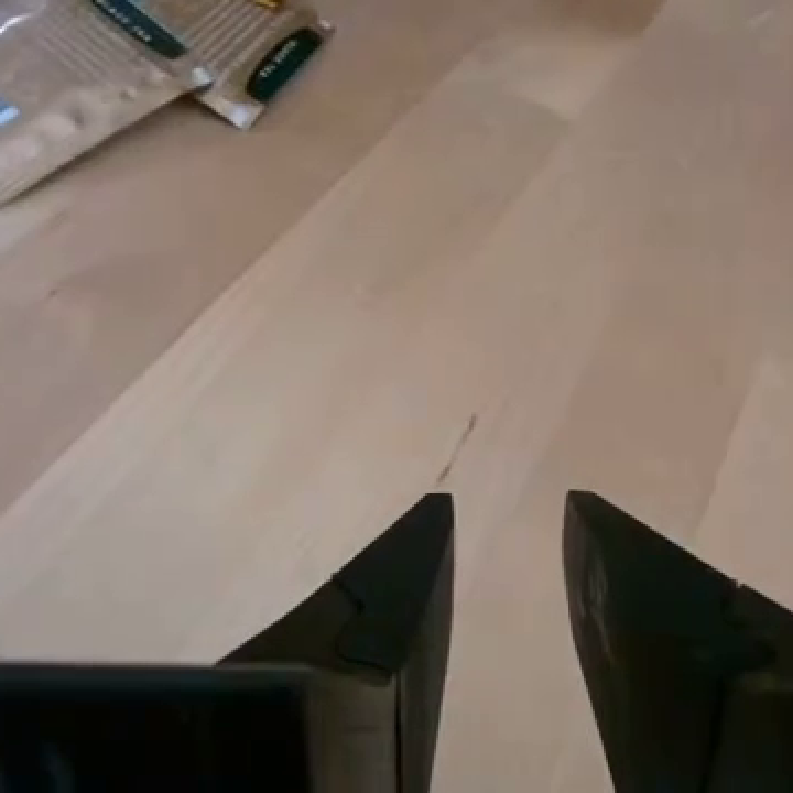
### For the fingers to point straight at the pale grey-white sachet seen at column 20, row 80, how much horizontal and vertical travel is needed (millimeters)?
left: 124; up: 72

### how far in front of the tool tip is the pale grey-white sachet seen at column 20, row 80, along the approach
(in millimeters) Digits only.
115

